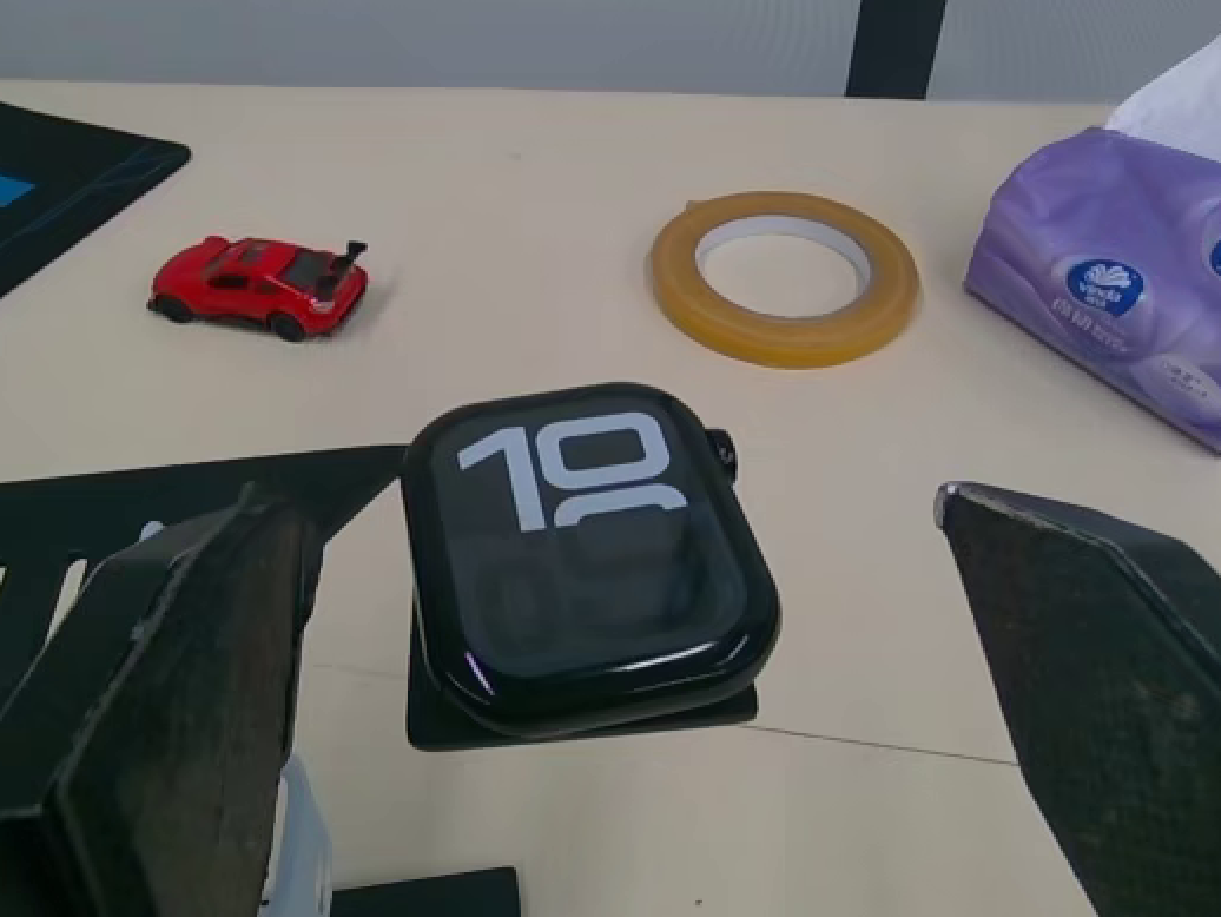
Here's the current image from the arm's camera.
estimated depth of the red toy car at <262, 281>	15.9 in
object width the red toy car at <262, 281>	1.5 in
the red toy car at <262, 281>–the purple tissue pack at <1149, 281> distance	13.7 in
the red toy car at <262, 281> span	3.8 in
